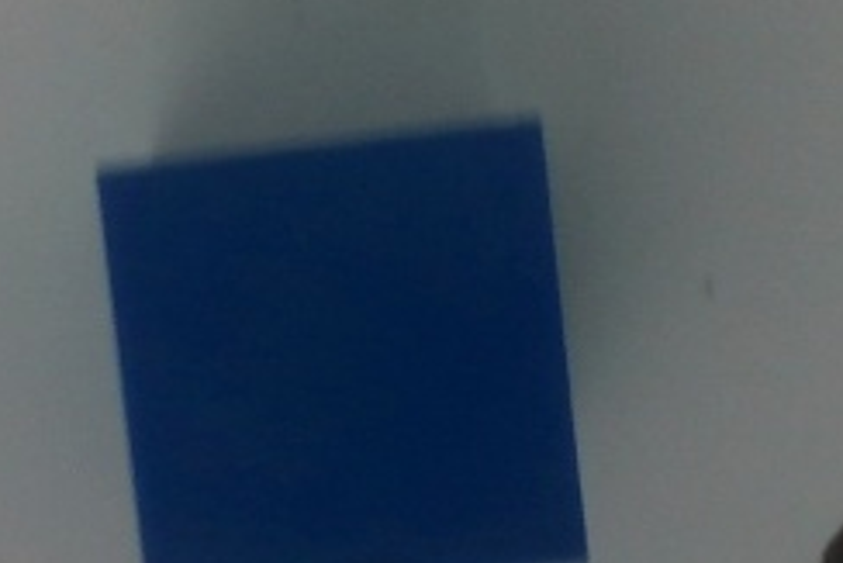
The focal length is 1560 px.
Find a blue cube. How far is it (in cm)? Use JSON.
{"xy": [336, 316], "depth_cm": 17.6}
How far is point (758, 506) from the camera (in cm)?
22.8
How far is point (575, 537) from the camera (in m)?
0.177
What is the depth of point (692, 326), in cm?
22.7
